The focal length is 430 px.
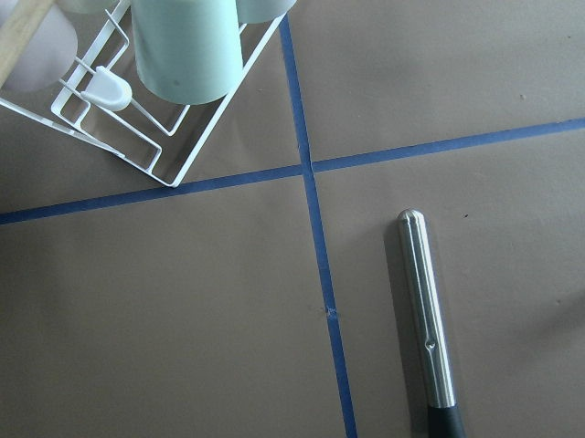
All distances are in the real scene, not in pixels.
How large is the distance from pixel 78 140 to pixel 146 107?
71 mm

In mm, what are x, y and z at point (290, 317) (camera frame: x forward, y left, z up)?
(388, 3, -88)

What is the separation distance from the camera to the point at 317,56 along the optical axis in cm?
39.2

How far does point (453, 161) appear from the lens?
0.390 meters

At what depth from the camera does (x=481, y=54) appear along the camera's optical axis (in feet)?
1.282

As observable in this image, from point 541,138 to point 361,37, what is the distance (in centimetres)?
18.9

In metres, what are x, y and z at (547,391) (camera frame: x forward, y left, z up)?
(0.386, -0.232, -0.155)

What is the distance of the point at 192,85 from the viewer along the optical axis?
0.930ft

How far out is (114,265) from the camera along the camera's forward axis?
0.390m

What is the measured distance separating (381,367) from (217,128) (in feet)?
0.872

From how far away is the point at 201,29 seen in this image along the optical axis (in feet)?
0.837

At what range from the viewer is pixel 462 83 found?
391 mm

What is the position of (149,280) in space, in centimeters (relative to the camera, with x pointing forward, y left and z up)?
(38.9, 13.1, -5.4)

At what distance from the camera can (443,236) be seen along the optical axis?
0.389 metres

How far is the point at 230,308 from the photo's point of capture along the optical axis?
389 millimetres

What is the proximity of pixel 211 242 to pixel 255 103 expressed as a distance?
0.440ft

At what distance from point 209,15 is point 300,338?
272 millimetres

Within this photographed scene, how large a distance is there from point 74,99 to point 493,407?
477mm
